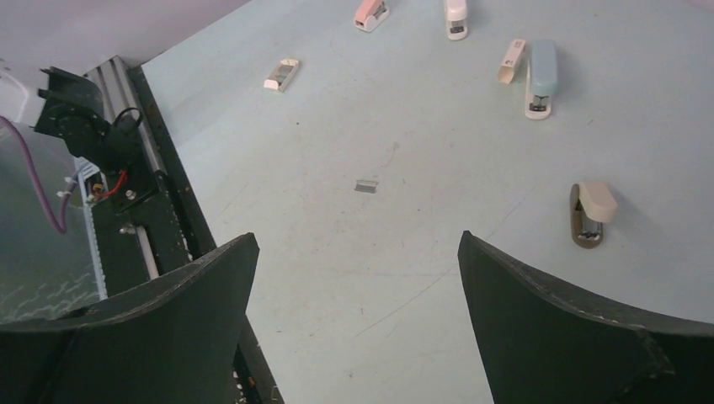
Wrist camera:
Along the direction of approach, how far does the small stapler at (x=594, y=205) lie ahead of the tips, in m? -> About 0.124 metres.
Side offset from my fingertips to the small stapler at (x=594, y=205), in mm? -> Around 217 millimetres to the right.
